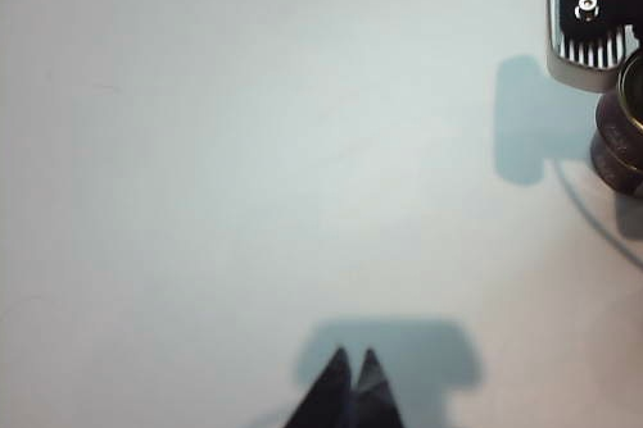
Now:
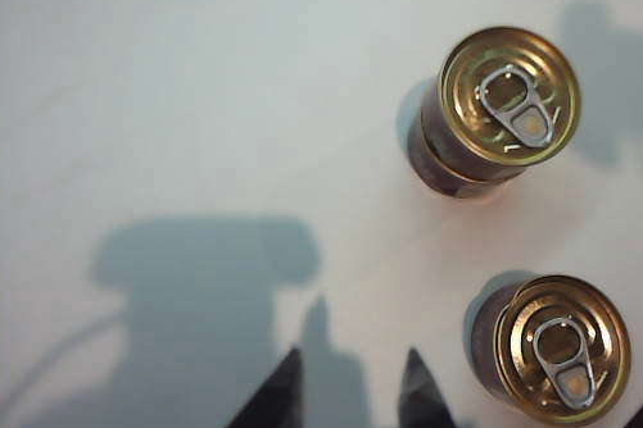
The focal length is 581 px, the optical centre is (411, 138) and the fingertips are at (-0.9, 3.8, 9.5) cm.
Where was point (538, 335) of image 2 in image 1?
out of view
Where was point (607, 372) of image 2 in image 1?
out of view
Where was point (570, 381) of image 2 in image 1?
out of view
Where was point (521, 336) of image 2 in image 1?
out of view
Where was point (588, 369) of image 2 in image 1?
out of view
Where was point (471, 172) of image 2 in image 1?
out of view
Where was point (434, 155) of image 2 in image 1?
[611, 150]
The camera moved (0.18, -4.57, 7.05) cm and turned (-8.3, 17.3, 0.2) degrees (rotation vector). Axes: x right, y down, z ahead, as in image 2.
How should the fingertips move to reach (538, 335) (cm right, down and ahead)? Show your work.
Match in image 1: out of view, so can't triangulate
Estimated depth ≈ 22.3 cm
Right of the camera = (x − centre x) × depth / focal length = (538 − 411) × 22.3 / 581 = 4.9 cm
Down from the camera = (y − centre y) × depth / focal length = (335 − 138) × 22.3 / 581 = 7.6 cm
Offset = (right, down, depth) − fingertips = (4.9, 7.6, 22.3) − (-0.9, 3.8, 9.5) = (5.8, 3.8, 12.8) cm
Would closing now pinch that exact spot? no
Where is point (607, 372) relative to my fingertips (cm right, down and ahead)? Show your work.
Match in image 1: out of view, so can't triangulate
Estimated depth ≈ 22.0 cm
Right of the camera = (x − centre x) × depth / focal length = (607 − 411) × 22.0 / 581 = 7.4 cm
Down from the camera = (y − centre y) × depth / focal length = (372 − 138) × 22.0 / 581 = 8.9 cm
Offset = (right, down, depth) − fingertips = (7.4, 8.9, 22.0) − (-0.9, 3.8, 9.5) = (8.3, 5.1, 12.5) cm
Would closing now pinch that exact spot? no
